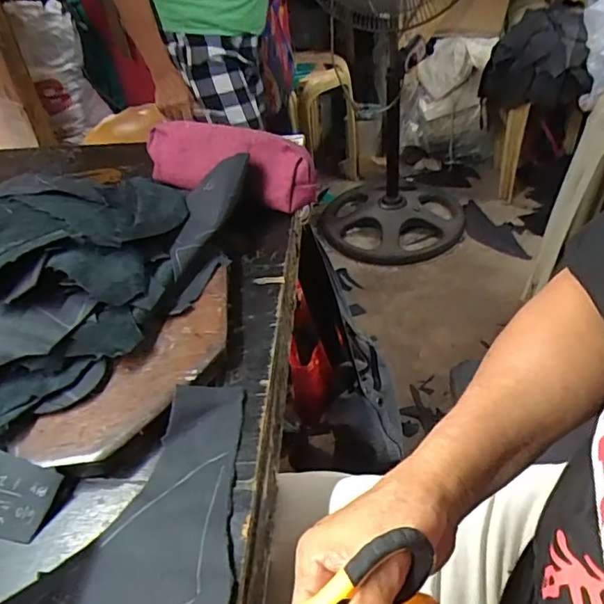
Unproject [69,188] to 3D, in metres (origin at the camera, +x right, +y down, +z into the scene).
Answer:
(-0.241, -0.118, 0.559)

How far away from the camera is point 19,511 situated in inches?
14.20

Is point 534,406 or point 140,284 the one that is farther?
point 140,284

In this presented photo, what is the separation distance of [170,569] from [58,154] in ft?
2.192

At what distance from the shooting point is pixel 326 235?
1.808 m

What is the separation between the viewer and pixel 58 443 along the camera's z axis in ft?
1.261

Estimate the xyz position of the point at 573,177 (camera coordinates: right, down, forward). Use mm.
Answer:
(618, -283, 1225)

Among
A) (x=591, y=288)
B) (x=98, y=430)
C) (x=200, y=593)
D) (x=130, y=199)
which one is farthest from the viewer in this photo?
(x=130, y=199)

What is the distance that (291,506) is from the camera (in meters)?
0.440

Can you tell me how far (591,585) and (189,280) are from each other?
1.241 ft

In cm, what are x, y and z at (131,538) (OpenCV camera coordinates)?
(-11.0, 15.3, 34.7)

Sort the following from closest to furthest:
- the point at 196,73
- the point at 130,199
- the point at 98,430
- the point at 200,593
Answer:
the point at 200,593
the point at 98,430
the point at 130,199
the point at 196,73

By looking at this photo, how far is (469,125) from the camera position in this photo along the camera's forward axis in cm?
186.4

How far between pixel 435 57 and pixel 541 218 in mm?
648

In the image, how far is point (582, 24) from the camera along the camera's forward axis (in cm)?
142.4

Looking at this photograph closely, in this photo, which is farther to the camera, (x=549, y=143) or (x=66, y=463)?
(x=549, y=143)

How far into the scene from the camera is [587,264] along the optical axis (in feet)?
1.151

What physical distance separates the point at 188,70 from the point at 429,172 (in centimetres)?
109.6

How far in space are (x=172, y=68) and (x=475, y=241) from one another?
1.032m

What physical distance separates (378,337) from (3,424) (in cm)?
114.2

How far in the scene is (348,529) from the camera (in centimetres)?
27.9

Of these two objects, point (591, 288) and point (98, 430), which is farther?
point (98, 430)

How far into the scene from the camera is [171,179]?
667 millimetres
